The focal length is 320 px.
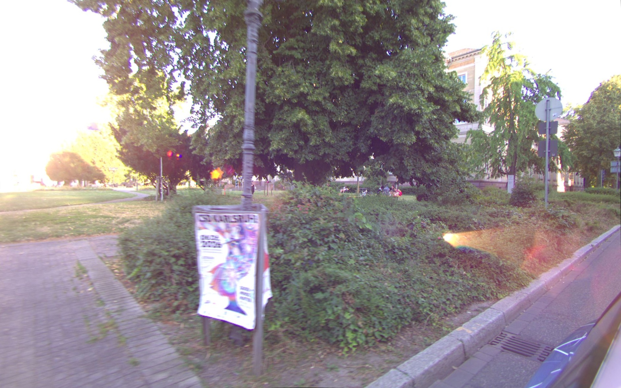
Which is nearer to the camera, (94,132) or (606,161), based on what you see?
(606,161)

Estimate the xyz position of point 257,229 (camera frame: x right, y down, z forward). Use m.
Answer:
(-0.79, 0.61, 5.26)

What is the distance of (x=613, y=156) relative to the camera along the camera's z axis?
3706 centimetres

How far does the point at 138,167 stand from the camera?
18.5 meters

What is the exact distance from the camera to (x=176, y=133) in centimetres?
2048

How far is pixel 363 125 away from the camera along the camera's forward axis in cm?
1063

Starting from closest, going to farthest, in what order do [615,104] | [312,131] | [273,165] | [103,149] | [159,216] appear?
[159,216], [312,131], [273,165], [615,104], [103,149]

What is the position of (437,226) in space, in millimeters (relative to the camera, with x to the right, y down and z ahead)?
(2732, 720, 6704)

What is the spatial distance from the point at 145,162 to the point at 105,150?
70362 mm

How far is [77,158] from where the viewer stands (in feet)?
246

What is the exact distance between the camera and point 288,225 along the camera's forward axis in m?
4.42

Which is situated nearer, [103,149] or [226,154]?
[226,154]

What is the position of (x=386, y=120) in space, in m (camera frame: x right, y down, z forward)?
(2.26, -1.90, 9.05)

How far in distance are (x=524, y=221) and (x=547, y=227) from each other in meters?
0.66

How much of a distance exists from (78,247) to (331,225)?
543 centimetres

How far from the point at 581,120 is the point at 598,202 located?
28114mm

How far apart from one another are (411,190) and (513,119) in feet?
43.9

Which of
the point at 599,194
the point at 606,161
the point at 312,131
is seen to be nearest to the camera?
the point at 312,131

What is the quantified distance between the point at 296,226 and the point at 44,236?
6596mm

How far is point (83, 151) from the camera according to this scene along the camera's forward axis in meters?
74.4

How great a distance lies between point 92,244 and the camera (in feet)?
22.2

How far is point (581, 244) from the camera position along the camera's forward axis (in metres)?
8.10

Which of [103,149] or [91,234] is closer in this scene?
[91,234]
